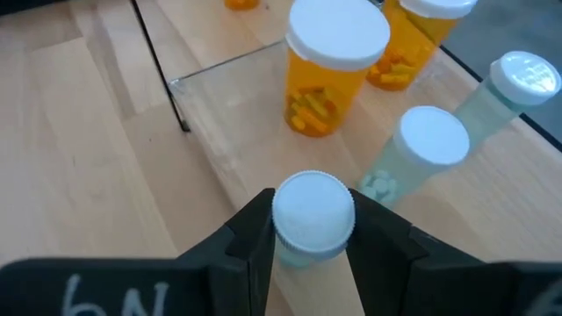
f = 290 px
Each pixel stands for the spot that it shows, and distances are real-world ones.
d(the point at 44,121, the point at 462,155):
27 centimeters
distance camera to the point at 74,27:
26 centimeters
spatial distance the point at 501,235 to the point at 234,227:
16 centimeters
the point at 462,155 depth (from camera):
10 centimeters
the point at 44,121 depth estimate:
21 centimeters
